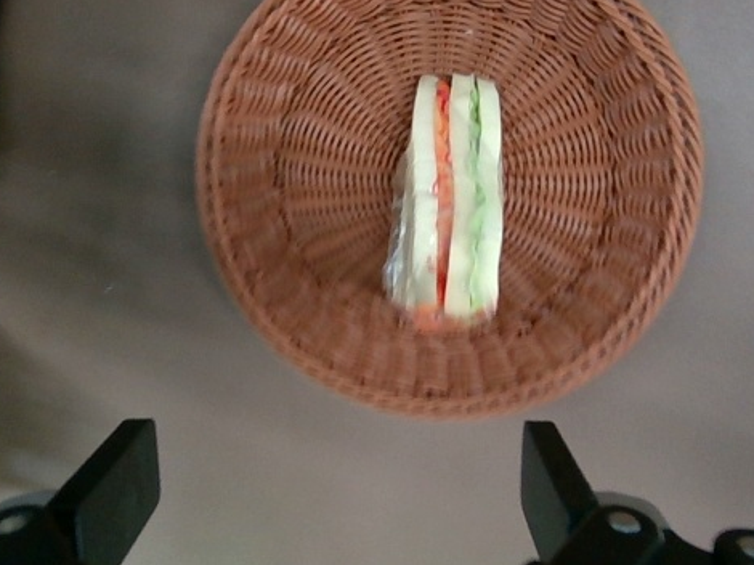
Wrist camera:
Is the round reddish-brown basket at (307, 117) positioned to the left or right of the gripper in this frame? Going by the photo, left.
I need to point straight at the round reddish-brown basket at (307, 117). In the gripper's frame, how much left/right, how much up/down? Go 4.1 cm to the left and 8.4 cm up.
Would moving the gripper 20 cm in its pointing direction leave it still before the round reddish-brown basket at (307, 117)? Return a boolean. true
